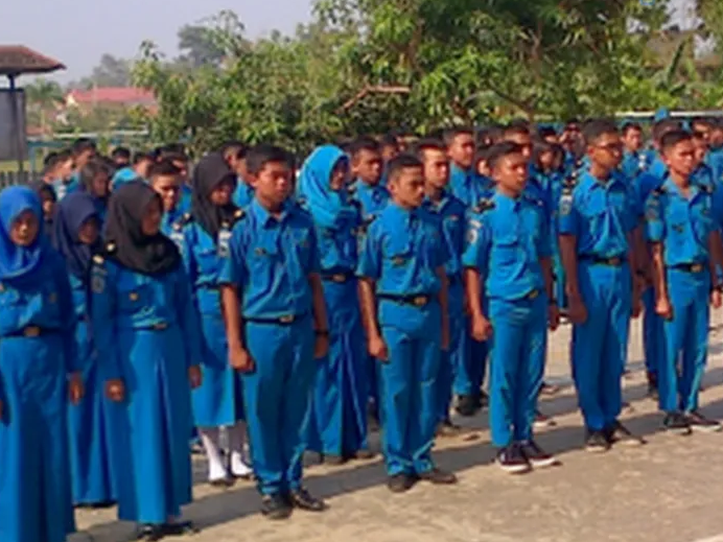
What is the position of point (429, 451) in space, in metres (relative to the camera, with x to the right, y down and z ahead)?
(0.32, 0.84, 6.04)

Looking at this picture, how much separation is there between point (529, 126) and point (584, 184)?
2.26 m

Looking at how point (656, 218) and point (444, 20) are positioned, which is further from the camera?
point (444, 20)

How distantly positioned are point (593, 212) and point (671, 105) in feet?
27.0

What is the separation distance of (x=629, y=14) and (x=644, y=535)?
357cm

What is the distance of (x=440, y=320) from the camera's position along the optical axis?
228 inches

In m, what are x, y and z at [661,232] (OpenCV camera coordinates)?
(1.55, -0.20, 6.60)

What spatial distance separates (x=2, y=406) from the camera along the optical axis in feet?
16.5

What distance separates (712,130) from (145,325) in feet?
21.3

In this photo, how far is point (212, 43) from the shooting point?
720cm

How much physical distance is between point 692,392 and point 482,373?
1302 mm

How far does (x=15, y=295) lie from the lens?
16.4ft

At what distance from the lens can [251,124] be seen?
9.26 meters

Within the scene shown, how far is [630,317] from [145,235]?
8.21 ft

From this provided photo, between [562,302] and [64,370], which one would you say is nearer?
[64,370]

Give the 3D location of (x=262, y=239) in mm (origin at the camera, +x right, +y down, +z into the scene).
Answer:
(-408, -130, 5467)

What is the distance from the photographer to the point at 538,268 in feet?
19.6

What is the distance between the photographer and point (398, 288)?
5692mm

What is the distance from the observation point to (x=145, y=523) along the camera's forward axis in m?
5.35

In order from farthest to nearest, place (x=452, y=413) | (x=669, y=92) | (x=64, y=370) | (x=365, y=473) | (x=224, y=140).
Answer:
(x=669, y=92)
(x=224, y=140)
(x=452, y=413)
(x=365, y=473)
(x=64, y=370)

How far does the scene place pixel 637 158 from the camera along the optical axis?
31.2 feet

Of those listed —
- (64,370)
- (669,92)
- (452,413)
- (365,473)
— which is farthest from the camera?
(669,92)

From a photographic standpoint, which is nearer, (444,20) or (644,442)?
(644,442)
